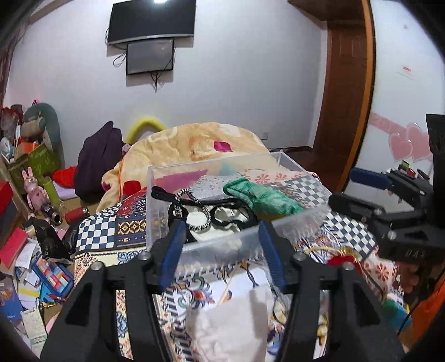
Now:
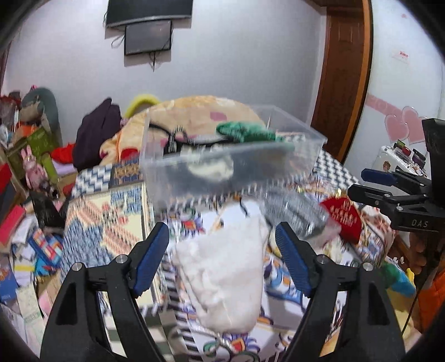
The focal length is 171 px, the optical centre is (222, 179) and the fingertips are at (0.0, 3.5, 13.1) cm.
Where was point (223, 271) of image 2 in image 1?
[232, 342]
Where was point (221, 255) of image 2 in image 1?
[230, 328]
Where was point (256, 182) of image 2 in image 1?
[264, 249]
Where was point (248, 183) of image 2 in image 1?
[255, 250]
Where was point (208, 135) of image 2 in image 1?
[214, 187]
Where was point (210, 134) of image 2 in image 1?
[216, 186]
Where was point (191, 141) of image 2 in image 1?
[197, 201]
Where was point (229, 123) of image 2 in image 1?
[236, 181]
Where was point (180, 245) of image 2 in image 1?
[193, 319]
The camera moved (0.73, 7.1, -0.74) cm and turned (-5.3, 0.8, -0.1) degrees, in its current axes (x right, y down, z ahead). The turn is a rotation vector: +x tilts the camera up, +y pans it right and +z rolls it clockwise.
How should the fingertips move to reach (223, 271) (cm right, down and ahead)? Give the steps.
Same point in image 1: (232, 342)
Lens distortion: too large to triangulate
Estimated depth ≈ 13.1 cm
Right of the camera ≈ 0.0 cm
Down from the camera ≈ 7.7 cm
From the fingertips = (right, down, depth) − fingertips = (0.0, 7.7, 13.1) − (0.0, 3.5, 13.1) = (0.0, 4.2, 0.0) cm
Is that point where the fingertips would close? no
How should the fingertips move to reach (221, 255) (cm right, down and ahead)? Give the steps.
Same point in image 1: (230, 328)
Lens distortion: too large to triangulate
Estimated depth ≈ 14.7 cm
Right of the camera ≈ -0.2 cm
Down from the camera ≈ 6.9 cm
From the fingertips = (right, down, depth) − fingertips = (-0.2, 6.9, 14.7) − (0.0, 3.5, 13.1) = (-0.2, 3.4, 1.6) cm
Is that point where the fingertips would close? no
